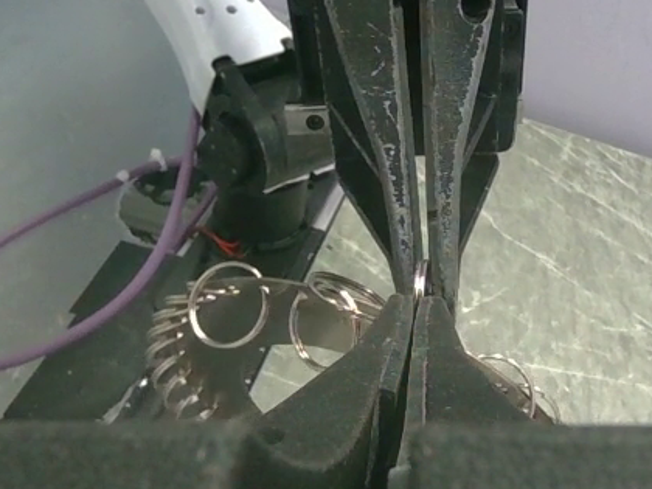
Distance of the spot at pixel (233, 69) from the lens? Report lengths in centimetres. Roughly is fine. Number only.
40
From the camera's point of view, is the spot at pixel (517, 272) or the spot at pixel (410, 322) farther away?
spot at pixel (517, 272)
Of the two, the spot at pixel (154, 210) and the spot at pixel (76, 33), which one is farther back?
spot at pixel (76, 33)
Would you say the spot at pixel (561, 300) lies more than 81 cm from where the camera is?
no
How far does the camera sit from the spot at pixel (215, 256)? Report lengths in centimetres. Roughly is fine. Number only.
49
